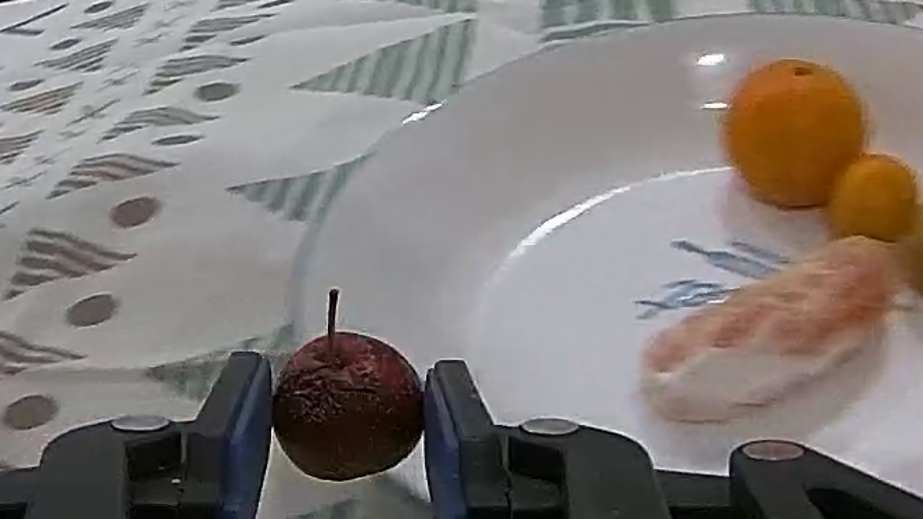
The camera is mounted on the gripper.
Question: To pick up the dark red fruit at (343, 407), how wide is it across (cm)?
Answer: That'd be about 1.9 centimeters.

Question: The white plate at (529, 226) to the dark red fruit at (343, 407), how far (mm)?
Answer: It's about 174 millimeters.

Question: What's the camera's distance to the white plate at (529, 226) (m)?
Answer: Roughly 0.291 meters from the viewpoint.

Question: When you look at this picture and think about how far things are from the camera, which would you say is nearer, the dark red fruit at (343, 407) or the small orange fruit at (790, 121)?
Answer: Should be the dark red fruit.

